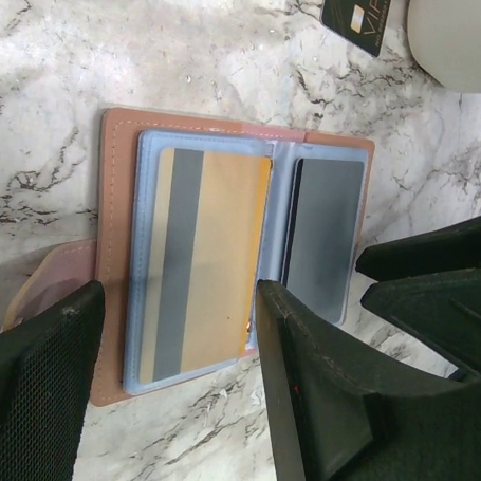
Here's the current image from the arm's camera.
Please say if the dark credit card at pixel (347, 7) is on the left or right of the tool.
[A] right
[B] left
A
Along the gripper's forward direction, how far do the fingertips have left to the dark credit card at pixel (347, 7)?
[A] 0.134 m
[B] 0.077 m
A
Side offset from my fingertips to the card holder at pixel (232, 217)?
right: 0.020 m
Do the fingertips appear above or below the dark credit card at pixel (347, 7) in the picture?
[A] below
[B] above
A
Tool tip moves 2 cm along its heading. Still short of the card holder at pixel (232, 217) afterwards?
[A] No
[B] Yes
B
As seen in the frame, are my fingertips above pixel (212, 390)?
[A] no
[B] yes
B
